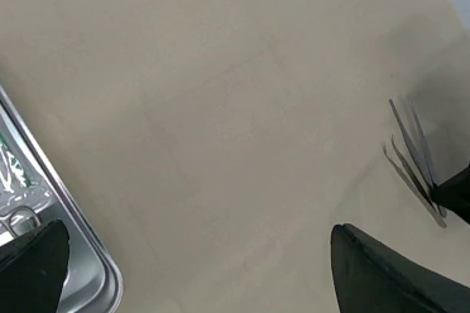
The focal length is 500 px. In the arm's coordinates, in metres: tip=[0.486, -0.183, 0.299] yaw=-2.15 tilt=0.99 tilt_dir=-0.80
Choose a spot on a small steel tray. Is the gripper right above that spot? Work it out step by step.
Small steel tray: at (91, 290)
Spot straight below the gripper: (109, 215)
Offset right in the image: about -0.014 m
Offset up in the image: about -0.058 m
Image right, in the arm's axes = (cos(yaw), sin(yaw)) = (cos(-2.15), sin(-2.15)) = (-0.547, -0.837)
Image up, in the arm's axes = (-sin(yaw), cos(yaw)) = (0.837, -0.547)
Move = offset right * image right + offset up * image up = -0.014 * (-0.547, -0.837) + (-0.058) * (0.837, -0.547) = (-0.041, 0.043) m
Goal = tip + move = (0.486, -0.183) + (-0.041, 0.043) = (0.445, -0.140) m
Length of the move = sqrt((-0.041)^2 + 0.043^2) = 0.059 m
Lined up (within 0.02 m)? 0.059 >= 0.02, so no
